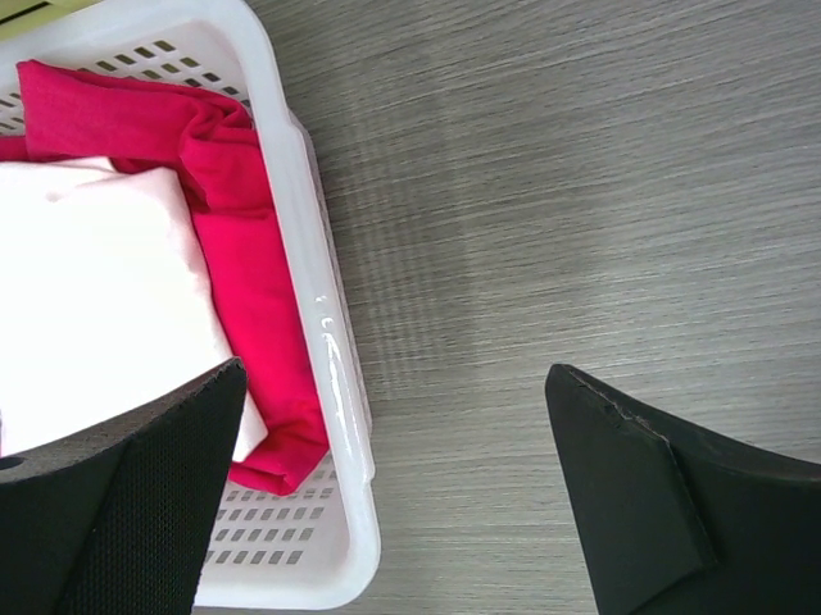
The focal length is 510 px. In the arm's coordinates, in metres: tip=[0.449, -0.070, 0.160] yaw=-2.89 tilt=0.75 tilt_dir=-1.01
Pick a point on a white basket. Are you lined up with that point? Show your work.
White basket: pixel (303, 550)
Where the gripper would land if lowered vertically: (471, 302)
Offset right in the image ≈ -0.067 m
Offset up in the image ≈ -0.112 m
Image right, in the arm's axes = (cos(yaw), sin(yaw)) = (cos(-2.89), sin(-2.89)) = (-0.969, -0.249)
Image up, in the arm's axes = (-sin(yaw), cos(yaw)) = (0.249, -0.969)
Move = offset right × image right + offset up × image up = -0.067 × (-0.969, -0.249) + (-0.112) × (0.249, -0.969) = (0.037, 0.125) m
New position = tip + move = (0.449, -0.070) + (0.037, 0.125) = (0.486, 0.055) m
Distance to move = √(0.037² + 0.125²) = 0.130 m
Lined up (within 0.02 m)? 0.130 ≥ 0.02, so no
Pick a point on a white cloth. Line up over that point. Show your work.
White cloth: pixel (107, 285)
Where the gripper would land if lowered vertically: (471, 302)
Offset right in the image ≈ -0.182 m
Offset up in the image ≈ 0.013 m
Image right, in the arm's axes = (cos(yaw), sin(yaw)) = (cos(-2.89), sin(-2.89)) = (-0.969, -0.249)
Image up, in the arm's axes = (-sin(yaw), cos(yaw)) = (0.249, -0.969)
Move = offset right × image right + offset up × image up = -0.182 × (-0.969, -0.249) + 0.013 × (0.249, -0.969) = (0.180, 0.033) m
New position = tip + move = (0.449, -0.070) + (0.180, 0.033) = (0.629, -0.037) m
Distance to move = √(0.180² + 0.033²) = 0.183 m
Lined up before moving (within 0.02 m)? 0.183 ≥ 0.02, so no
